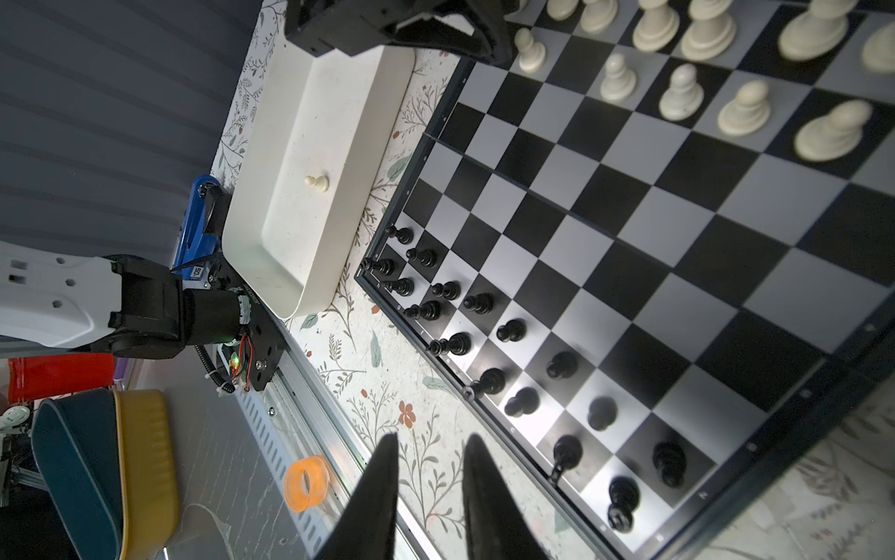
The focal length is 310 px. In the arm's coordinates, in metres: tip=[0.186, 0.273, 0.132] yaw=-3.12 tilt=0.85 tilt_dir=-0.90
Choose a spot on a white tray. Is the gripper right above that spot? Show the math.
White tray: at (331, 101)
Where the gripper would land: (523, 400)
Gap right in the image ≈ -0.204 m
Gap up in the image ≈ 0.265 m
Image right, in the arm's axes = (cos(yaw), sin(yaw)) = (cos(-3.12), sin(-3.12)) = (-1.000, -0.022)
Image up, in the arm's axes = (-sin(yaw), cos(yaw)) = (0.022, -1.000)
Move = gap right × image right + gap up × image up = -0.204 × (-1.000, -0.022) + 0.265 × (0.022, -1.000) = (0.210, -0.261) m
New position = tip + move = (0.186, 0.273) + (0.210, -0.261) = (0.396, 0.012) m
Length of the move = √(0.210² + (-0.261)²) = 0.335 m
Lined up (within 0.02 m)? 0.335 ≥ 0.02, so no
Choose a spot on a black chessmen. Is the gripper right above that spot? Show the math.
Black chessmen: at (669, 459)
Where the gripper would land: (523, 400)
Gap right in the image ≈ 0.061 m
Gap up in the image ≈ -0.019 m
Image right, in the arm's axes = (cos(yaw), sin(yaw)) = (cos(-3.12), sin(-3.12)) = (-1.000, -0.022)
Image up, in the arm's axes = (-sin(yaw), cos(yaw)) = (0.022, -1.000)
Move = gap right × image right + gap up × image up = 0.061 × (-1.000, -0.022) + (-0.019) × (0.022, -1.000) = (-0.061, 0.018) m
New position = tip + move = (0.186, 0.273) + (-0.061, 0.018) = (0.125, 0.291) m
Length of the move = √((-0.061)² + 0.018²) = 0.064 m
Lined up (within 0.02 m)? 0.064 ≥ 0.02, so no
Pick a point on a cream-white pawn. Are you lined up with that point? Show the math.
Cream-white pawn: at (744, 115)
Where the gripper would land: (523, 400)
Gap right in the image ≈ 0.099 m
Gap up in the image ≈ 0.114 m
Image right, in the arm's axes = (cos(yaw), sin(yaw)) = (cos(-3.12), sin(-3.12)) = (-1.000, -0.022)
Image up, in the arm's axes = (-sin(yaw), cos(yaw)) = (0.022, -1.000)
Move = gap right × image right + gap up × image up = 0.099 × (-1.000, -0.022) + 0.114 × (0.022, -1.000) = (-0.096, -0.116) m
New position = tip + move = (0.186, 0.273) + (-0.096, -0.116) = (0.090, 0.157) m
Length of the move = √((-0.096)² + (-0.116)²) = 0.151 m
Lined up (within 0.02 m)? 0.151 ≥ 0.02, so no
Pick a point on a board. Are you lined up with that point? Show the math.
Board: at (682, 255)
Where the gripper would land: (523, 400)
Gap right in the image ≈ 0.074 m
Gap up in the image ≈ 0.064 m
Image right, in the arm's axes = (cos(yaw), sin(yaw)) = (cos(-3.12), sin(-3.12)) = (-1.000, -0.022)
Image up, in the arm's axes = (-sin(yaw), cos(yaw)) = (0.022, -1.000)
Move = gap right × image right + gap up × image up = 0.074 × (-1.000, -0.022) + 0.064 × (0.022, -1.000) = (-0.073, -0.066) m
New position = tip + move = (0.186, 0.273) + (-0.073, -0.066) = (0.113, 0.207) m
Length of the move = √((-0.073)² + (-0.066)²) = 0.098 m
Lined up (within 0.02 m)? 0.098 ≥ 0.02, so no
